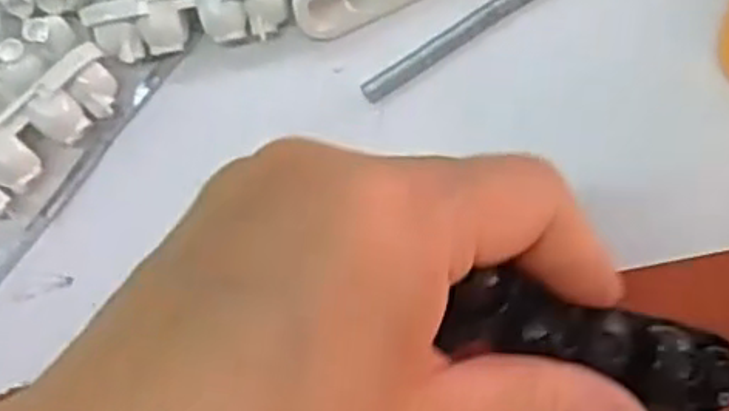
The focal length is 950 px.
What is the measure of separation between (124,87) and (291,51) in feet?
0.163

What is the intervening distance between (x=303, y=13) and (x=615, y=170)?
0.104 meters

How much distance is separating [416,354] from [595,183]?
121 mm

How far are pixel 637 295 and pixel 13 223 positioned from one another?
17.8 centimetres

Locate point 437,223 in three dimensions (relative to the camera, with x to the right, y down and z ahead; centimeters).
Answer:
(1.3, 0.3, 16.2)

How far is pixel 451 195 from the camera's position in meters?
0.165

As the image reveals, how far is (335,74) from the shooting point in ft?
0.958

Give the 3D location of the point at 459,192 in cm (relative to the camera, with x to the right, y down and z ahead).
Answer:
(1.7, -0.2, 16.6)

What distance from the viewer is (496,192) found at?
0.170m

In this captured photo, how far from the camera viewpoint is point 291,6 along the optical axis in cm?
28.9

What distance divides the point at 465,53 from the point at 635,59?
0.054 m

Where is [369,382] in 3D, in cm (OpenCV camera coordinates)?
(0.1, 3.0, 16.1)

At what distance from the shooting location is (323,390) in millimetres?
157

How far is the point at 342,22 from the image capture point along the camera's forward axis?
293 mm

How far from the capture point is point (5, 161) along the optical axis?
28.2cm

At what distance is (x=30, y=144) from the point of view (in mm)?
285

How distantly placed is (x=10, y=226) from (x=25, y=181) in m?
0.014

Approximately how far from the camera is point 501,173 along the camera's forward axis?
0.172m
